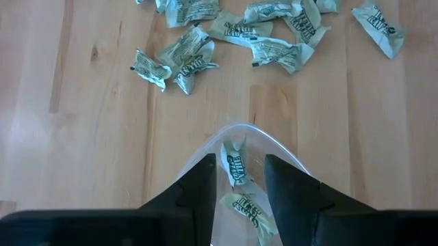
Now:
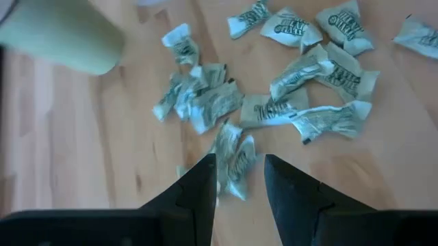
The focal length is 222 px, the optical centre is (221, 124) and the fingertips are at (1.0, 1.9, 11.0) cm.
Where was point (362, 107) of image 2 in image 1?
[306, 51]
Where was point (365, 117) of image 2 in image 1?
[305, 62]
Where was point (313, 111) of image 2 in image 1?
[270, 41]
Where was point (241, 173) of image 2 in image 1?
[192, 69]
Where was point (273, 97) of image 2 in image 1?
[244, 18]
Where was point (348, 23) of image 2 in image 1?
out of view
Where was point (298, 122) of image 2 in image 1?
[255, 46]
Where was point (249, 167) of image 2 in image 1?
[201, 68]
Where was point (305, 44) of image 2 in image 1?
out of view
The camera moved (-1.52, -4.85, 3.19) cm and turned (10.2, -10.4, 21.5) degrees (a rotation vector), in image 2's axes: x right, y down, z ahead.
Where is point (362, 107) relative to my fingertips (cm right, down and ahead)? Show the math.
Match in image 1: (306, 51)
Lens distortion: small
Corrected for the turn = (306, 51) rotated by (-10.2, 10.4, -21.5) degrees = (322, 54)
Parallax in y = 54 - 107 = -53 px
Pixels from centre = 54 - 124 = -70 px
Depth = (focal length × move down - pixels from centre × move ahead) / parallax = (222 × (-4.85) - (-70) × 3.19) / (-53) = (-1076.7 - (-223.3)) / (-53) = -853.4 / (-53) = 16.1 cm
Right of the camera = (x - centre x) × depth / focal length = (362 - 221) × 16.1 / 222 = 10.2 cm
Down from the camera = (y - centre y) × depth / focal length = (107 - 124) × 16.1 / 222 = -1.2 cm
Offset = (right, down, depth) - fingertips = (10.2, -1.2, 16.1) - (1.0, 1.9, 11.0) = (9.2, -3.1, 5.1) cm
Would closing now pinch that exact spot? no
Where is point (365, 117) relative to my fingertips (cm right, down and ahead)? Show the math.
Match in image 1: (305, 62)
Lens distortion: small
Corrected for the turn = (305, 62) rotated by (-10.2, 10.4, -21.5) degrees = (326, 65)
Parallax in y = 65 - 117 = -52 px
Pixels from centre = 65 - 124 = -59 px
Depth = (focal length × move down - pixels from centre × move ahead) / parallax = (222 × (-4.85) - (-59) × 3.19) / (-52) = (-1076.7 - (-188.21)) / (-52) = -888.49 / (-52) = 17.1 cm
Right of the camera ≈ 11.2 cm
Down from the camera ≈ -0.6 cm
Offset = (right, down, depth) - fingertips = (11.2, -0.6, 17.1) - (1.0, 1.9, 11.0) = (10.2, -2.5, 6.1) cm
Would closing now pinch that exact spot? no
